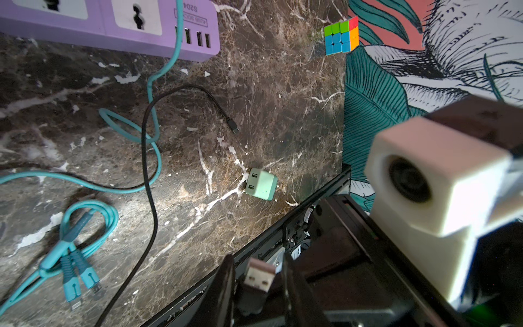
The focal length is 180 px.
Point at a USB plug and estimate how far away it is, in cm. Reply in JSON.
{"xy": [259, 276], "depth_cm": 8.4}
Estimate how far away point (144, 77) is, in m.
0.180
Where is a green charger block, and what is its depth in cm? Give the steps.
Location: (262, 186)
Opposite edges: (247, 180), (275, 188)
Size in the image = √((275 - 247)² + (188 - 180)²) = 29 px
True size ≈ 4.9 cm
Depth = focal length × true size / size in the image = 180 × 4.9 / 29 = 30.4 cm
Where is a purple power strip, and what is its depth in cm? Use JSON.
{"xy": [113, 37], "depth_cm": 13.6}
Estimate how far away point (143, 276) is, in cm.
20.0
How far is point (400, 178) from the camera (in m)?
0.067
